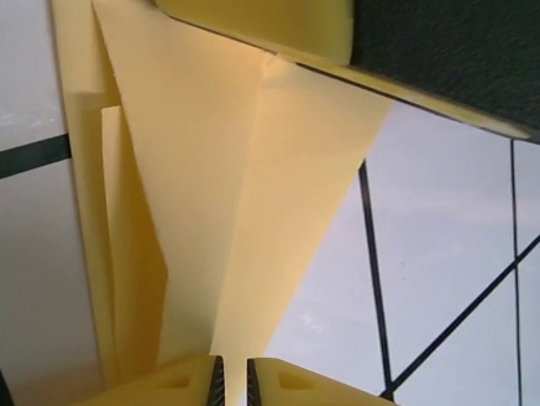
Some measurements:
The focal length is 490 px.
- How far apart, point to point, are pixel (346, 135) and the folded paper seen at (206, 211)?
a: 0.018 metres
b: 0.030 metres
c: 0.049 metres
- c
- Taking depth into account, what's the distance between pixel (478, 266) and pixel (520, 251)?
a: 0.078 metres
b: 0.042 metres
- b
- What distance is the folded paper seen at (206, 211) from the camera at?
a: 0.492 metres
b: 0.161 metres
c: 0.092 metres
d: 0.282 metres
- c
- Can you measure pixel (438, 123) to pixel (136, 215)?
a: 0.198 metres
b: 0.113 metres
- b
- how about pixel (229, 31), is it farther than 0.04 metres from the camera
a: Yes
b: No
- a
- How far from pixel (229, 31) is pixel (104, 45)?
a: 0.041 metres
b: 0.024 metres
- b
